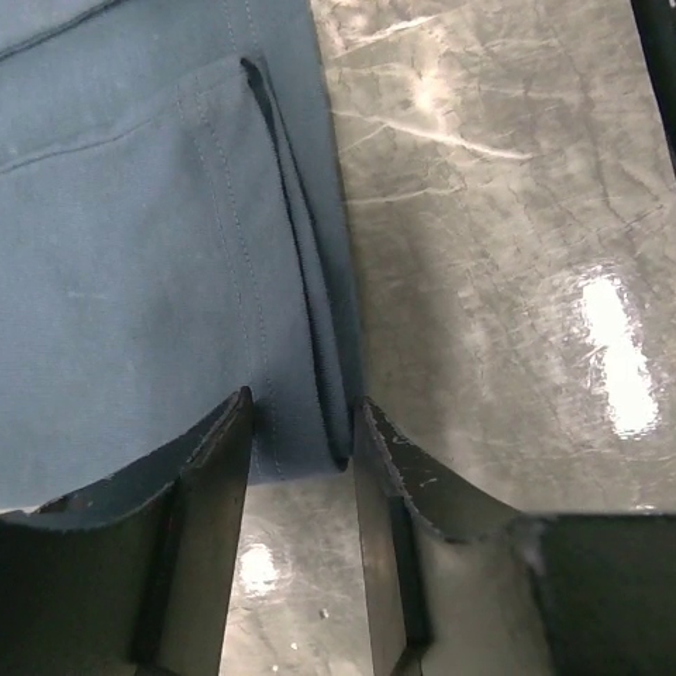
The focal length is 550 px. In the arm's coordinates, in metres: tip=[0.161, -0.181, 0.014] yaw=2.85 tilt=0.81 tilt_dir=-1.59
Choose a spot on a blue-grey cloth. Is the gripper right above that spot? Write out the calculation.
Blue-grey cloth: pixel (110, 233)
Where the gripper would land: (301, 406)
Offset right in the picture ≈ -0.062 m
Offset up in the picture ≈ 0.048 m
Picture right, in the arm's axes = (cos(yaw), sin(yaw)) = (cos(2.85), sin(2.85)) = (-0.958, 0.287)
Picture up, in the arm's axes = (-sin(yaw), cos(yaw)) = (-0.287, -0.958)
Move = offset right × picture right + offset up × picture up = -0.062 × (-0.958, 0.287) + 0.048 × (-0.287, -0.958) = (0.046, -0.064) m
New position = tip + move = (0.161, -0.181) + (0.046, -0.064) = (0.207, -0.245) m
Distance to move = √(0.046² + (-0.064)²) = 0.079 m
Lined up (within 0.02 m)? 0.079 ≥ 0.02, so no
